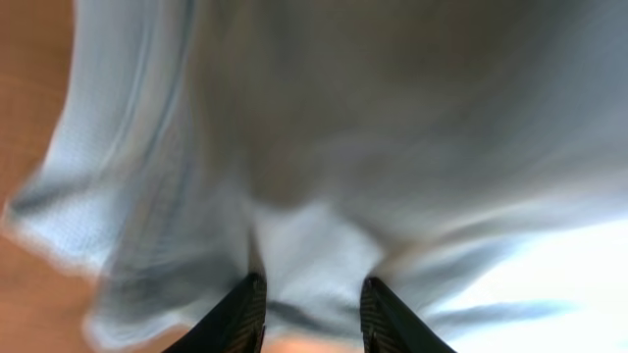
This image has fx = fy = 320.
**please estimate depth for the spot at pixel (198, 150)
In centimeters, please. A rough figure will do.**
I'd estimate 8 cm.

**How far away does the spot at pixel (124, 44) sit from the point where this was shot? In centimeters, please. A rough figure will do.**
Looks like 6 cm.

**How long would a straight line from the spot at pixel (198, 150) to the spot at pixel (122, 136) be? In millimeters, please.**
It comes to 18 mm.

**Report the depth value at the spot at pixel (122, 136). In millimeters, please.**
The depth is 77 mm.

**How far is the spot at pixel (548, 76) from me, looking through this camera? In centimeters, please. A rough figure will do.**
It's about 7 cm away.

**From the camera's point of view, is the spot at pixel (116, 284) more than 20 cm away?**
No.

